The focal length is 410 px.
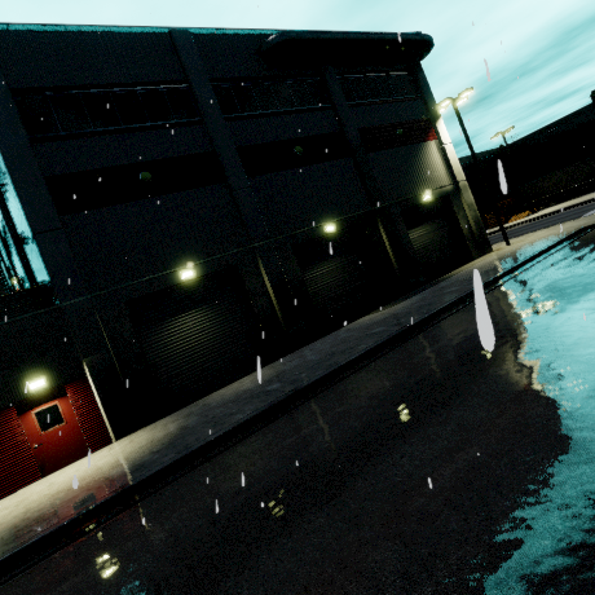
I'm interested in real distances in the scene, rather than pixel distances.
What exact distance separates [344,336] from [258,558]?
12123 millimetres

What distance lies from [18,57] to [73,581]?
16414 mm

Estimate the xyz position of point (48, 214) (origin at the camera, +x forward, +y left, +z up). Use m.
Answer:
(13.24, 8.50, 2.84)

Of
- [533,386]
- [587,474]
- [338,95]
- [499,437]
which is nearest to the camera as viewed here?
[587,474]

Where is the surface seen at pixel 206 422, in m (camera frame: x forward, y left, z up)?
(11.55, 2.65, -3.55)

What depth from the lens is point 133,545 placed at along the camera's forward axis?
6.57 m

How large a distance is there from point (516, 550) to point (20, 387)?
43.9 ft

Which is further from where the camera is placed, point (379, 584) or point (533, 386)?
point (533, 386)

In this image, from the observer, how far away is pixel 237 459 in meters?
8.70

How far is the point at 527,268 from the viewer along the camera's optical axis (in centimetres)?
1851

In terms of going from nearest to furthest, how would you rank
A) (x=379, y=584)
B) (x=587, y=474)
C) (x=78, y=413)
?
(x=379, y=584), (x=587, y=474), (x=78, y=413)

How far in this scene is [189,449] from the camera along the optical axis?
9553 millimetres

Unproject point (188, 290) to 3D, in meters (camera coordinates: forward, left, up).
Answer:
(16.21, 4.45, 0.29)

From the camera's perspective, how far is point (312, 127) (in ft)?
69.9

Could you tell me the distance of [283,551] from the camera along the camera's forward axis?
17.0 ft

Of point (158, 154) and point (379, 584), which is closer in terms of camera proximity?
point (379, 584)

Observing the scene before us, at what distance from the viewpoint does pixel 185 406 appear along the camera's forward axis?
48.4ft

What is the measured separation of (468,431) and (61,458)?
12.1m

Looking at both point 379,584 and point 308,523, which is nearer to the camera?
point 379,584

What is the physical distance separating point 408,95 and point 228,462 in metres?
25.5

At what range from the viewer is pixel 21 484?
11654 millimetres

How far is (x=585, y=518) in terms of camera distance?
424cm

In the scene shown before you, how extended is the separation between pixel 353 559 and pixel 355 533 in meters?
0.44
